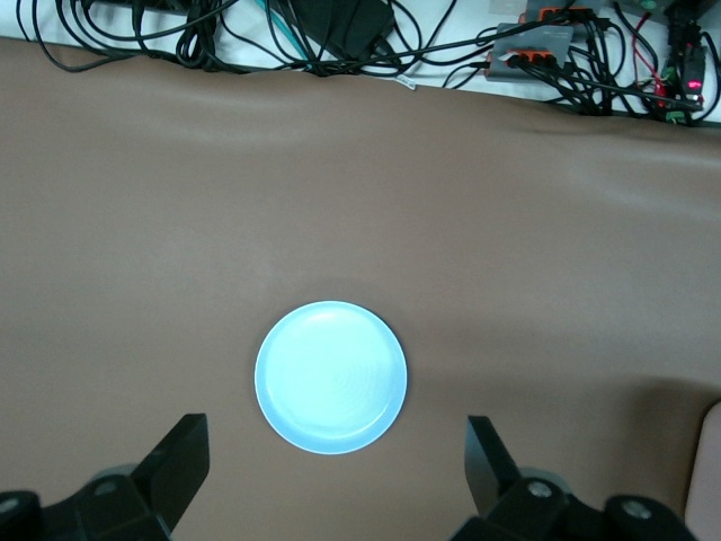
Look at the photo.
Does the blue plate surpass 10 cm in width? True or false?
true
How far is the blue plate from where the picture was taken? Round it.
54 cm
